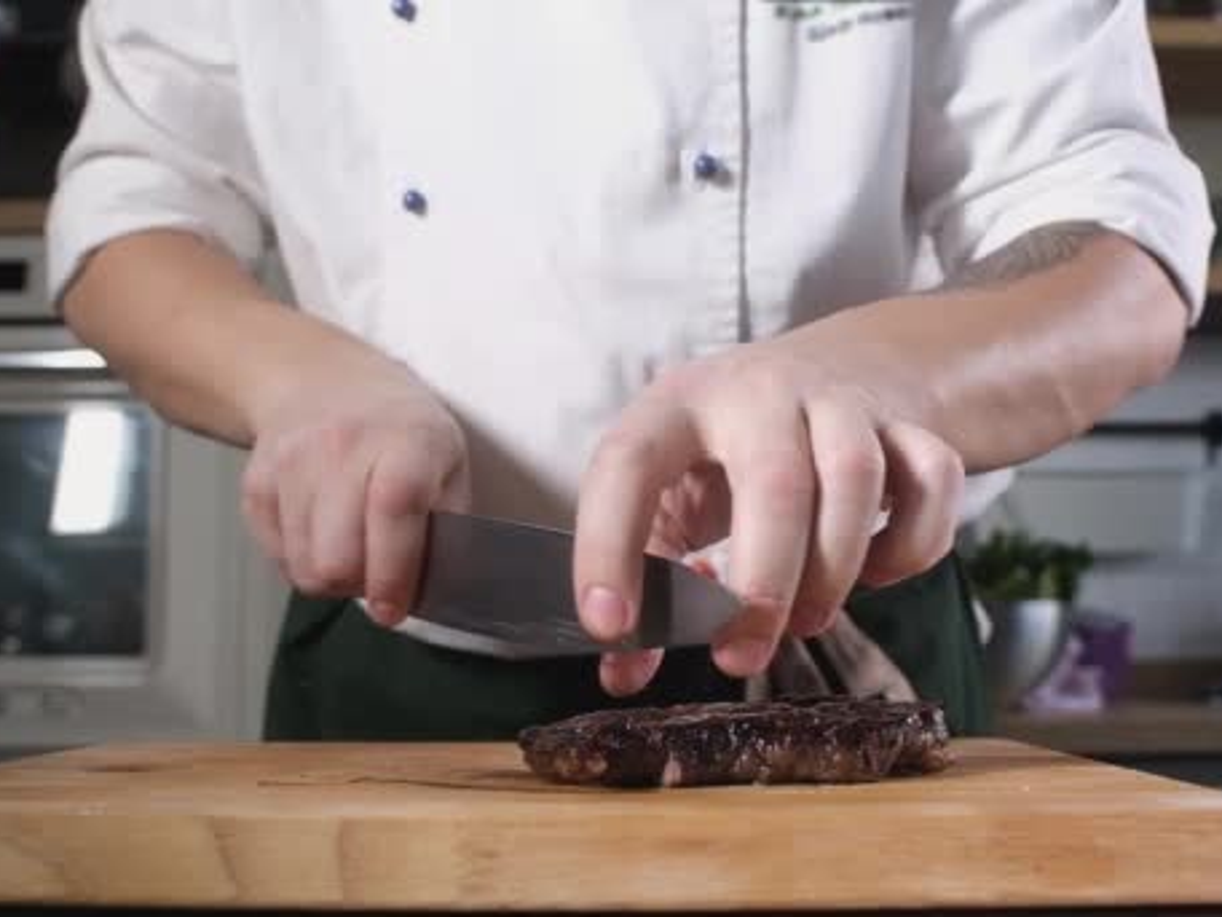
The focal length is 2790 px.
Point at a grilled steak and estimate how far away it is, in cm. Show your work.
Position in the image: (743, 741)
Opposite edges: (523, 752), (941, 736)
Size in the image = sqrt((941 - 523)^2 + (752 - 736)^2) = 418 px
True size: about 15.6 cm
Distance from the camera = focal length * true size / size in the image = 2790 * 15.6 / 418 = 104.1 cm
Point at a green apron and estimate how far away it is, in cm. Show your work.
Position in the image: (531, 693)
Opposite edges: (269, 693), (976, 644)
Size in the image = sqrt((976 - 269)^2 + (693 - 644)^2) = 709 px
True size: about 33.4 cm
Distance from the camera = focal length * true size / size in the image = 2790 * 33.4 / 709 = 131.4 cm
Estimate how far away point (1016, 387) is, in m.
1.100
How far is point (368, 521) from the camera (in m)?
1.065
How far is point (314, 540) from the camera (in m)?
1.070
